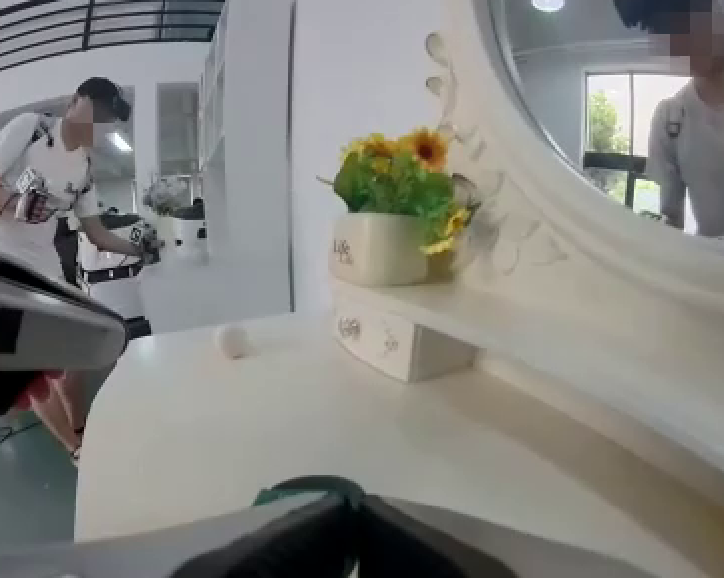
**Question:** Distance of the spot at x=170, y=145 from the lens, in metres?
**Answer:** 2.633 metres

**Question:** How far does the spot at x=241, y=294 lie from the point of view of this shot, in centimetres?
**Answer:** 118.1 centimetres

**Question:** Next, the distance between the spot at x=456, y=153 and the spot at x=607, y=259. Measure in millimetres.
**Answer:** 209 millimetres

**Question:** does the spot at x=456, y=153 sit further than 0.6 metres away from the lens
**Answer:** No

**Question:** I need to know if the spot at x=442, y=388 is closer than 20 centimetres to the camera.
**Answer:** No

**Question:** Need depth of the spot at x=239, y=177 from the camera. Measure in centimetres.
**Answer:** 109.0 centimetres

